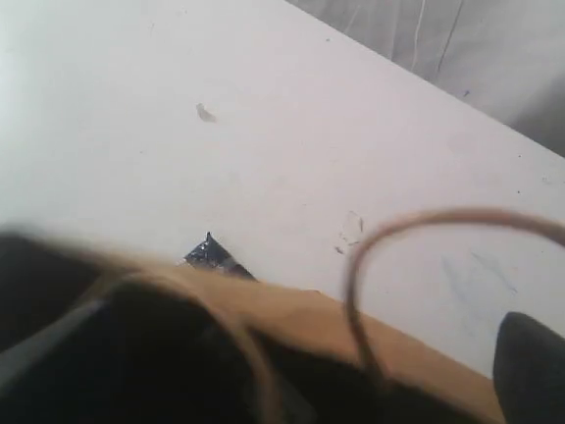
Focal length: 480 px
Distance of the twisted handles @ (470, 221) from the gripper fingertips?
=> About 39.0 centimeters
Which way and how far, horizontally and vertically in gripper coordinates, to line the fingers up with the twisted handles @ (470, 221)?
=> Right: 15.9 centimeters; down: 10.2 centimeters
